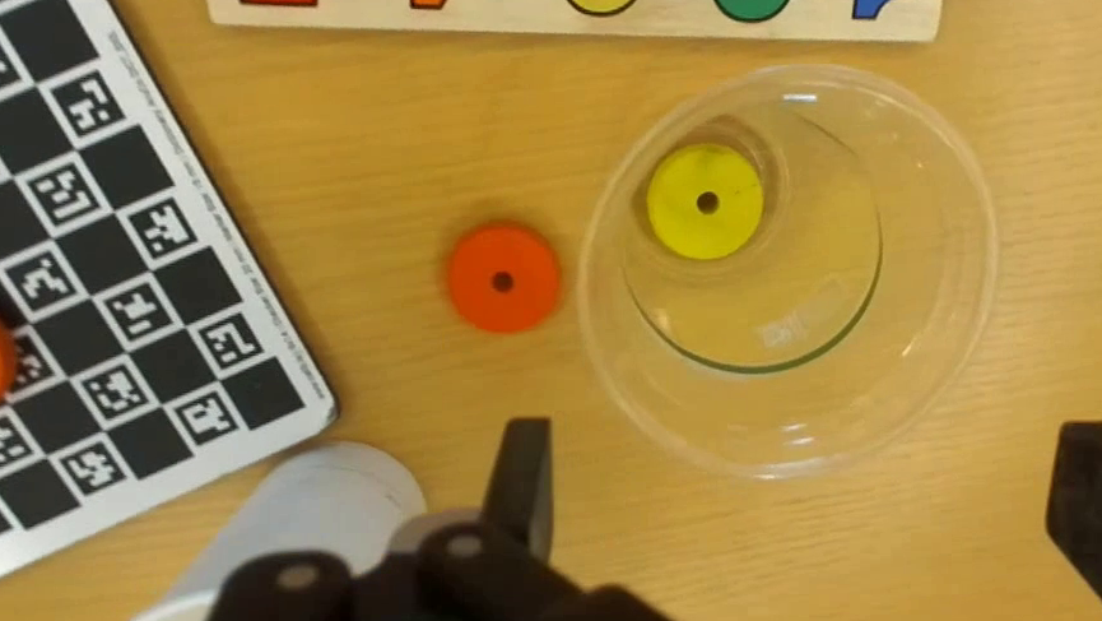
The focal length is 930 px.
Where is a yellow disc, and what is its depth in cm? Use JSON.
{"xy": [689, 227], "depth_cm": 30.1}
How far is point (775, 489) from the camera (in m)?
0.35
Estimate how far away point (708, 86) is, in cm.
29.5
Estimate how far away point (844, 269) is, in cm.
32.2
